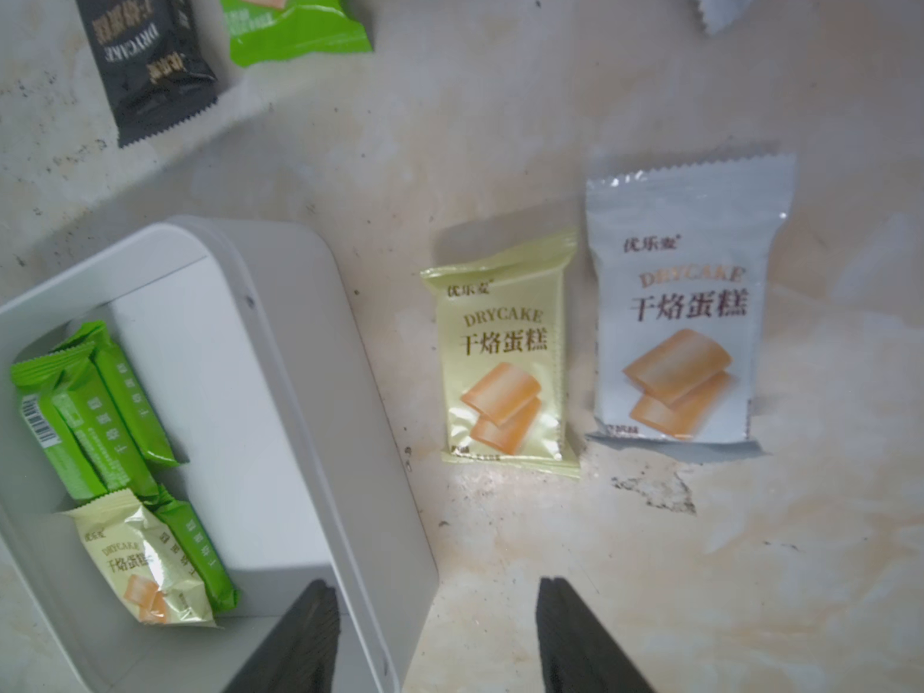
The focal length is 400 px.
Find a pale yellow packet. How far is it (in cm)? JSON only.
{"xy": [138, 556], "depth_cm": 20.0}
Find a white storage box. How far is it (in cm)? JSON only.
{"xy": [264, 384], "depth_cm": 12.1}
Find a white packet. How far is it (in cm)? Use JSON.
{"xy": [686, 223], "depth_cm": 11.8}
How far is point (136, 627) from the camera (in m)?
0.22
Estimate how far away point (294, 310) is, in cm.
13.6
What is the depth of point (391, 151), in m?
0.15
